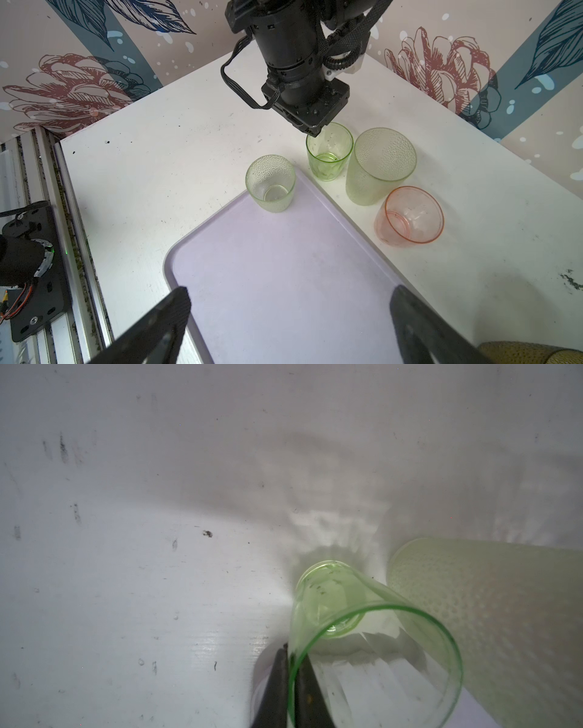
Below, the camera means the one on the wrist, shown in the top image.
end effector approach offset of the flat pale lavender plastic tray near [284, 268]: 163 mm
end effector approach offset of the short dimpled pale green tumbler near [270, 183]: 269 mm
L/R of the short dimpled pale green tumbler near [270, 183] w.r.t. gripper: Left
